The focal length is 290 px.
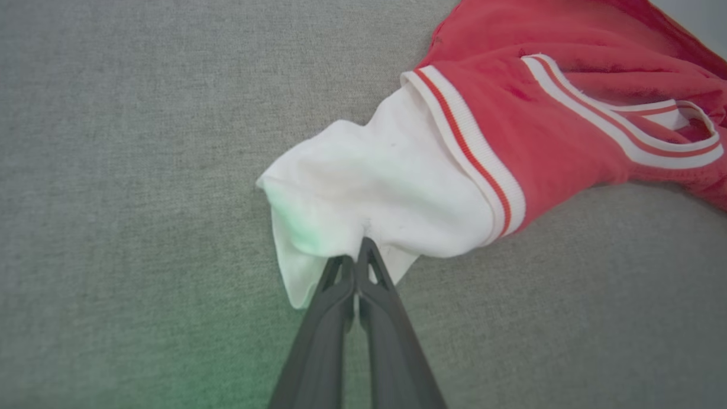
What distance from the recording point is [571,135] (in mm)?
136

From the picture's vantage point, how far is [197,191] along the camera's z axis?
107mm

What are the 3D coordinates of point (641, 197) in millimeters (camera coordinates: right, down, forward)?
(152, -4, 154)

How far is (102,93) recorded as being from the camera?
0.393 ft

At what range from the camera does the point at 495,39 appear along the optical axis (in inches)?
6.14

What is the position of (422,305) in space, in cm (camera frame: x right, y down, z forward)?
(2.3, 4.0, 11.6)

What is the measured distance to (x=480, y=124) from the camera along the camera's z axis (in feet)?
0.405

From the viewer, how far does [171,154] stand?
0.112m

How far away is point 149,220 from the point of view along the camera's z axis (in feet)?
0.333

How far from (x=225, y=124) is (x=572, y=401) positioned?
0.591 feet

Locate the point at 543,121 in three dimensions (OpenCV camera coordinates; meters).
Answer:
(0.084, -0.039, 0.134)

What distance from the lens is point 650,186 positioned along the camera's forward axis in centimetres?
15.8

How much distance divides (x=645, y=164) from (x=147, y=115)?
9.60 inches

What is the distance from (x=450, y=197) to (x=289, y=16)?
0.429 feet

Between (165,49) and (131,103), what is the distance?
1.33 inches

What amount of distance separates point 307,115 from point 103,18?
0.391 feet

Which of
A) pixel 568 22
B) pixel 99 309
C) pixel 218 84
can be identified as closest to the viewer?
pixel 99 309

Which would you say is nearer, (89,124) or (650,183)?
(89,124)

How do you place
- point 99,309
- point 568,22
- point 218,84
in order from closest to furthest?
point 99,309 < point 218,84 < point 568,22

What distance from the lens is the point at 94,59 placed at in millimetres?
124

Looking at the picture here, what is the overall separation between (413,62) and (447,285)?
0.358ft

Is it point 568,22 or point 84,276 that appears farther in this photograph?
point 568,22

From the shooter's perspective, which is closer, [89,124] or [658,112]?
[89,124]
